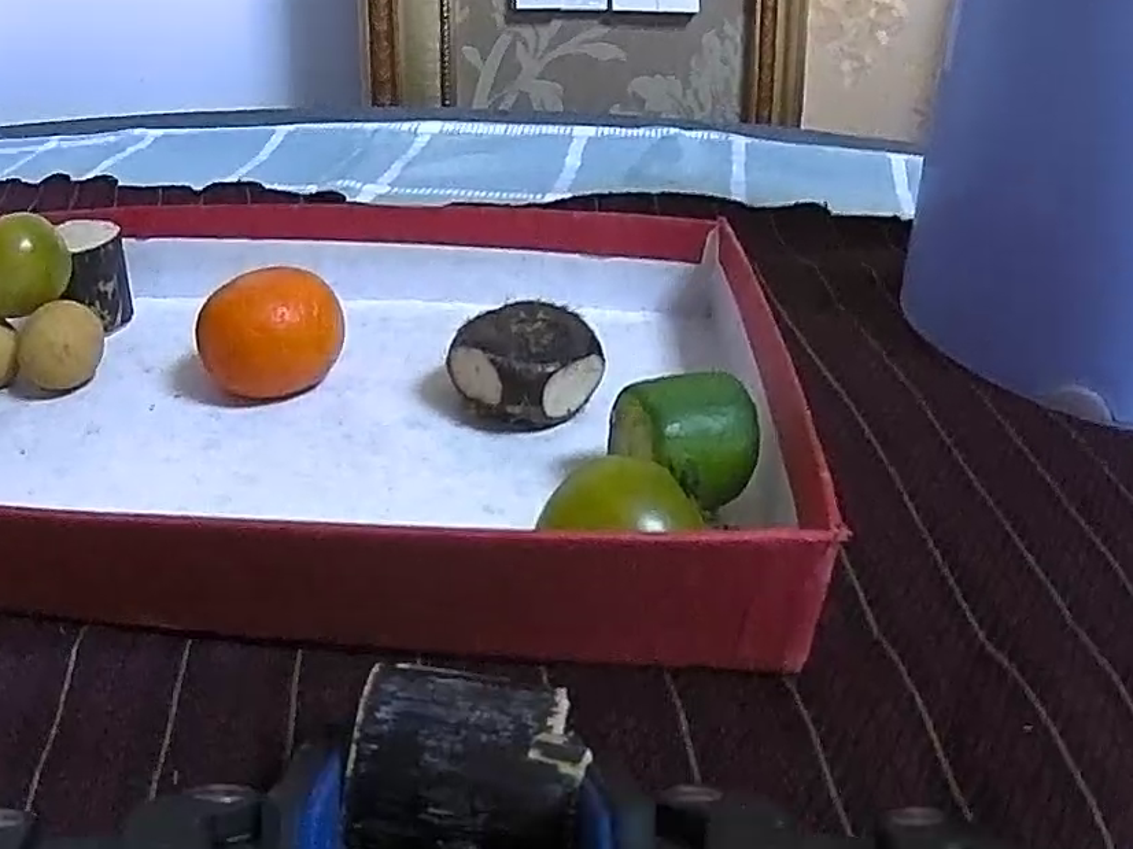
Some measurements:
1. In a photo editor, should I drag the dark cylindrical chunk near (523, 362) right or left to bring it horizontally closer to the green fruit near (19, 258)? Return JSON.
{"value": "left"}
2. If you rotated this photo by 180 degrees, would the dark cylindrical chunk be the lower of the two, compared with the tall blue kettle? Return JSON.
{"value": "no"}
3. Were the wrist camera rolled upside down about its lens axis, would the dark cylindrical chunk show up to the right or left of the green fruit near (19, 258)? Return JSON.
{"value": "left"}
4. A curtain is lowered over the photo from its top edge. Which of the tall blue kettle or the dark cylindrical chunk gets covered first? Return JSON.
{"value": "the tall blue kettle"}
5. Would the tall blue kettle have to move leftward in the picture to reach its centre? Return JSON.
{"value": "yes"}
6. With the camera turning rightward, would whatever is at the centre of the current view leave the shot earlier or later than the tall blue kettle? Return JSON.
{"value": "earlier"}
